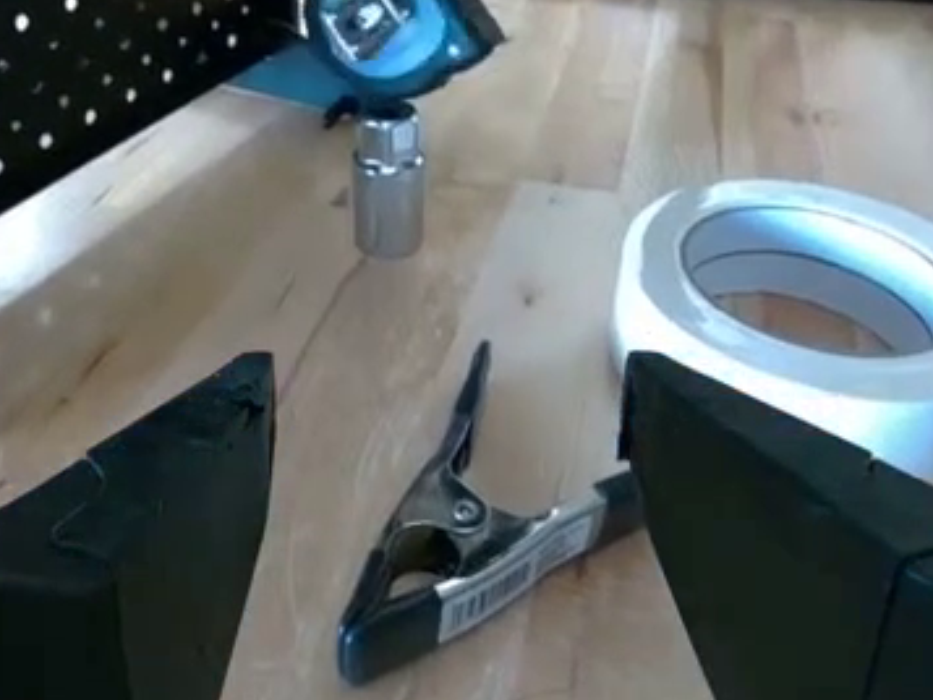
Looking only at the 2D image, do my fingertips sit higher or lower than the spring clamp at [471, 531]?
Higher
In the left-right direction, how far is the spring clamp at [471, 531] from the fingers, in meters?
Right by 0.010 meters
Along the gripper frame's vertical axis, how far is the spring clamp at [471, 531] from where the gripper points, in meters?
Down by 0.075 meters
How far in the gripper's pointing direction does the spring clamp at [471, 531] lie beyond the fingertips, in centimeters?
About 6.7 centimeters
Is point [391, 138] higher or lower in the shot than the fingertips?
Higher
